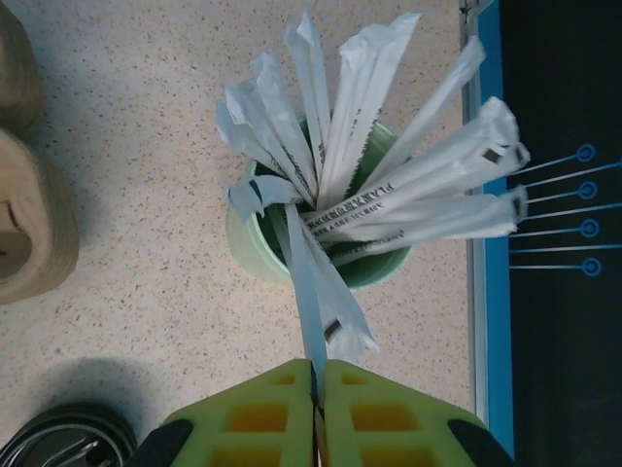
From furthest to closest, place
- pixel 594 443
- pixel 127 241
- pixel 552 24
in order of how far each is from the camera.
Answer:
pixel 552 24, pixel 594 443, pixel 127 241

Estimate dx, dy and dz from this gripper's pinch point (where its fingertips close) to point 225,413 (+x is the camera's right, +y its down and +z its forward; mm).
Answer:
(-16, -4, -27)

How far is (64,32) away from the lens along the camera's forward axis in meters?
0.319

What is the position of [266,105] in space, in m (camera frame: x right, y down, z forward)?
(-0.020, -0.057, 0.164)

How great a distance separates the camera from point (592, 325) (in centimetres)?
35.3

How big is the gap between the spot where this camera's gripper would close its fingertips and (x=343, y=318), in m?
0.067

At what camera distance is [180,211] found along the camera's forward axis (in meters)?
0.336

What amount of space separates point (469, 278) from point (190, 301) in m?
0.297

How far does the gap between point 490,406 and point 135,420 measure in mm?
367

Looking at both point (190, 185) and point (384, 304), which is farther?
point (384, 304)

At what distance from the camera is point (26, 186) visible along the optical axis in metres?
0.216

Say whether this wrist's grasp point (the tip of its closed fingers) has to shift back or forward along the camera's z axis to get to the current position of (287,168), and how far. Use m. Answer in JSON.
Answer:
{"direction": "forward", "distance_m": 0.105}

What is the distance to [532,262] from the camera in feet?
1.378

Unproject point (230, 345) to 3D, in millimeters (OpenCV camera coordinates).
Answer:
(-73, 97, 340)

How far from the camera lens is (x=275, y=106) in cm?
16.6

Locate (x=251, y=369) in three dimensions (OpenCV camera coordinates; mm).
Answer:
(-55, 119, 343)

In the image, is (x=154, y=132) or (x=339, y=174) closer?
(x=339, y=174)

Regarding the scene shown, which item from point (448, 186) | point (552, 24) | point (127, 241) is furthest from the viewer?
point (552, 24)

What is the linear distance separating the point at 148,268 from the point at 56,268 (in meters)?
0.091

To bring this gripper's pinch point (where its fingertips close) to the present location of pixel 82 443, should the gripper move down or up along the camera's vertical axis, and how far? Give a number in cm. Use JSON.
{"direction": "down", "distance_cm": 11.5}

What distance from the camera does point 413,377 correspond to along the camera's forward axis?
39.2 cm

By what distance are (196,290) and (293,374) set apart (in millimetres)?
272

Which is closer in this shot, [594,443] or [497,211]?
[497,211]

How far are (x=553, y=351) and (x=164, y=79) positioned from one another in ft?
1.527

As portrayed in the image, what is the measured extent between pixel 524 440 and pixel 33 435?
1.517ft

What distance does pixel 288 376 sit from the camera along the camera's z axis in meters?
0.080

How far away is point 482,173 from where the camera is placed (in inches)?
7.11
